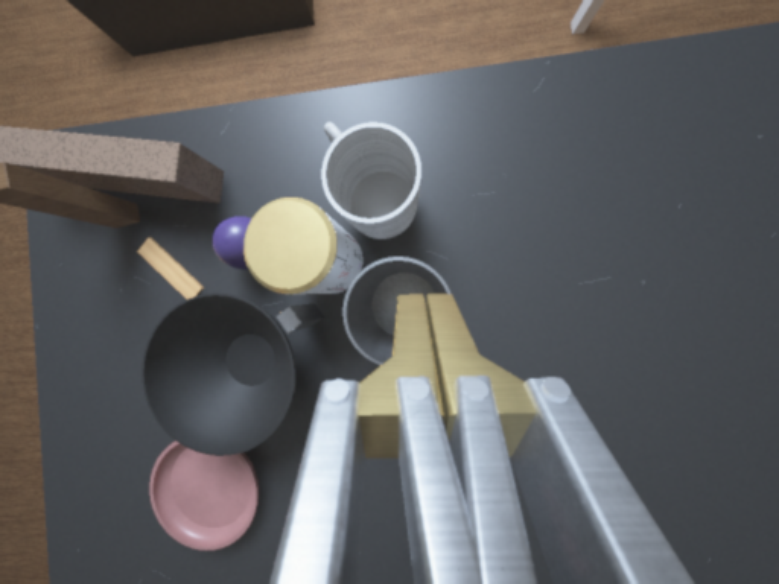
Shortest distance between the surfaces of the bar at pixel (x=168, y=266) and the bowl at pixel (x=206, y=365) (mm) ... 46
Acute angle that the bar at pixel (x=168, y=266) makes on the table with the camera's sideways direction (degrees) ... 42
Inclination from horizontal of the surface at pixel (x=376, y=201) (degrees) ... 0
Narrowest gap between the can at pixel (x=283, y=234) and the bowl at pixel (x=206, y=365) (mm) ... 35
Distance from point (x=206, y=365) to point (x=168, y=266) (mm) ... 130
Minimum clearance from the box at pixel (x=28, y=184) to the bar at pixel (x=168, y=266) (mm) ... 25
